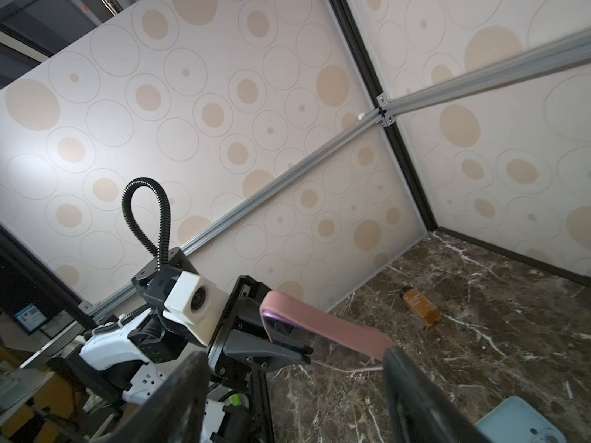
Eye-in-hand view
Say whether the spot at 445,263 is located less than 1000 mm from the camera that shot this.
yes
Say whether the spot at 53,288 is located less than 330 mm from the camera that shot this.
no
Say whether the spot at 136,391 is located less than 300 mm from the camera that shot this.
no
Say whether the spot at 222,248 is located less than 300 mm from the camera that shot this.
no
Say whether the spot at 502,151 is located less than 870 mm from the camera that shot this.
yes
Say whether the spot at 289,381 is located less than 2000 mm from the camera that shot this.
yes
